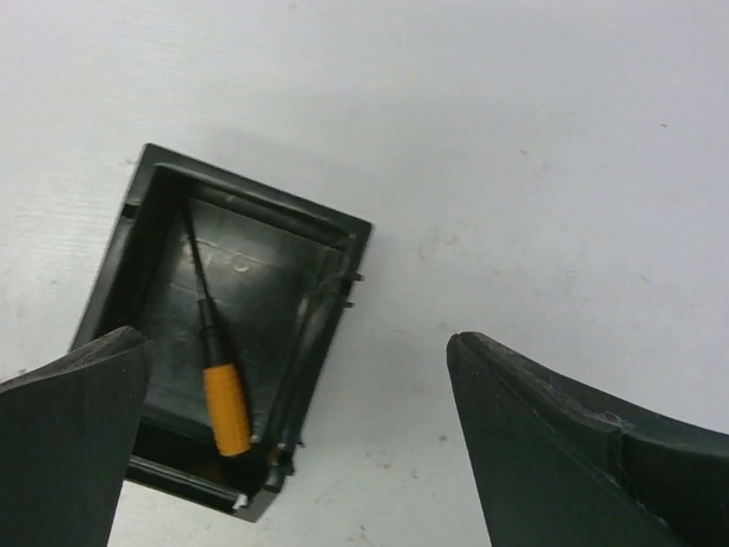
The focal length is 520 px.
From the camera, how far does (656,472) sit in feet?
0.218

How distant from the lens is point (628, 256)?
374 millimetres

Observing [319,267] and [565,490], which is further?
[319,267]

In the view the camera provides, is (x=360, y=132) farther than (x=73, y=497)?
Yes

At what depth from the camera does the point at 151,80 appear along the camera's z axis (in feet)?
1.024

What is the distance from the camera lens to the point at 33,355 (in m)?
0.297

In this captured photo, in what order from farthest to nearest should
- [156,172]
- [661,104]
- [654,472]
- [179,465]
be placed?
[661,104], [179,465], [156,172], [654,472]

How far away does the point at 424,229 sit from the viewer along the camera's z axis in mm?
346

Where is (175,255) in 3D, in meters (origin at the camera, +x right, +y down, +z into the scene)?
(-0.118, -0.011, 0.313)

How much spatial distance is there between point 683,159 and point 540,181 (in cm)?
10.6

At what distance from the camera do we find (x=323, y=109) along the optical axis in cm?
33.3

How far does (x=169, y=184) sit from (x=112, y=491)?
0.612 feet

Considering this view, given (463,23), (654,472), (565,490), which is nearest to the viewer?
(654,472)

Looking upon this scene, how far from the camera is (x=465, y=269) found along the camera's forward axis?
0.351m

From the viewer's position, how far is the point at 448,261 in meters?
0.349

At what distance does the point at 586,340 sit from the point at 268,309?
0.216 meters

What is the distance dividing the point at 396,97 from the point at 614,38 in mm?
160

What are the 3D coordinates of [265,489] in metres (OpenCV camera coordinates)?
(-0.050, 0.107, 0.253)

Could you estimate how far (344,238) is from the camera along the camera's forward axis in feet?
0.883

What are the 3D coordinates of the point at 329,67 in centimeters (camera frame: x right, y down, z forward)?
(-2.3, -13.4, 33.4)

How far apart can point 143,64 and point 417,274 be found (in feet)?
0.723

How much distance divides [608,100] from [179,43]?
0.290 m
